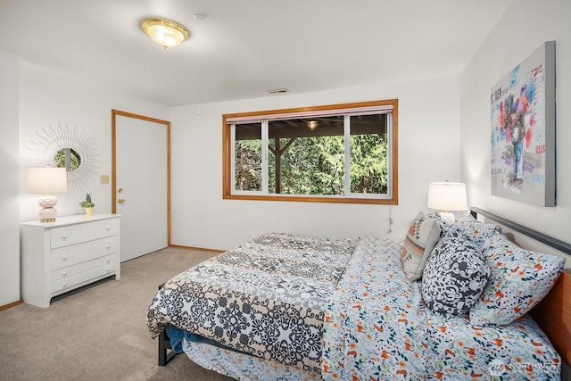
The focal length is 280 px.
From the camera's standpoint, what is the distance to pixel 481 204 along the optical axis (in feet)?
8.57

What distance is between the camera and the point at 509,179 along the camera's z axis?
6.27ft

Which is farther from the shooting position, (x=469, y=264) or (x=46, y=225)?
(x=46, y=225)

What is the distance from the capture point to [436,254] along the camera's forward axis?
160 centimetres

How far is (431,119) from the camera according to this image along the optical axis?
352 cm

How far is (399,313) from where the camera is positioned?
1384 mm

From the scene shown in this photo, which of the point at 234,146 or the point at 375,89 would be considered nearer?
the point at 375,89

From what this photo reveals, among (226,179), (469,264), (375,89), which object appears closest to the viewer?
(469,264)

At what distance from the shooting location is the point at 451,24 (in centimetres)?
228

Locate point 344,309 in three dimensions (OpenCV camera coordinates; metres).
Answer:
(0.31, 0.62, 1.47)

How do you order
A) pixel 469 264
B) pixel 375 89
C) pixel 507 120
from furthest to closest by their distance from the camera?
pixel 375 89 > pixel 507 120 > pixel 469 264

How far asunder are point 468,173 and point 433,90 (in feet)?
3.80

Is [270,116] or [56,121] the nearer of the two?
[56,121]

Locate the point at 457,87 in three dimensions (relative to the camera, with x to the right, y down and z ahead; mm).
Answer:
(2085, -1246, 3406)

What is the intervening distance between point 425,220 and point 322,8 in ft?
5.59

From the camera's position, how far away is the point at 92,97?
12.0 feet

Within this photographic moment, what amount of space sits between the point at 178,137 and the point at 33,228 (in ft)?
8.25

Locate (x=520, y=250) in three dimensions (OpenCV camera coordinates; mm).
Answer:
(1176, 299, 1403)

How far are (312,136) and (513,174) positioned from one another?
272 centimetres

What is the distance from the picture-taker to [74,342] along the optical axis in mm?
2178

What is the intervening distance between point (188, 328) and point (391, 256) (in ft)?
5.14

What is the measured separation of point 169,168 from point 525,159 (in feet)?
15.5

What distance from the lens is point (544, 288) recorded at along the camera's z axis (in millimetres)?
1197
